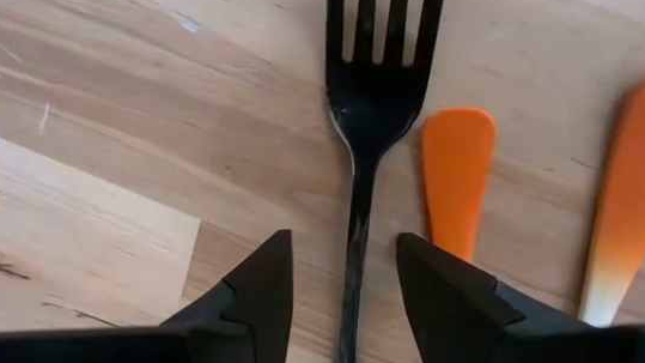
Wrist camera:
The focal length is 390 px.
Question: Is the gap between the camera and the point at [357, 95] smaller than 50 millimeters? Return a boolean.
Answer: false

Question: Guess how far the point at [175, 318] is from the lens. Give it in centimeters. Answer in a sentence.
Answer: The camera is separated from the point at [175, 318] by 6 centimeters.

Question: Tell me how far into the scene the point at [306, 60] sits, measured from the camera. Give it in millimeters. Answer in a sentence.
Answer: Seen from the camera, the point at [306, 60] lies at a depth of 93 millimeters.

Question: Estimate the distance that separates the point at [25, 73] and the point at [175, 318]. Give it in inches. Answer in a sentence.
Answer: distance from the point at [25, 73] to the point at [175, 318] is roughly 3 inches

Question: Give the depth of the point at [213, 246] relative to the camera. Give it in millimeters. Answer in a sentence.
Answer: In this image, the depth of the point at [213, 246] is roughly 116 millimeters.

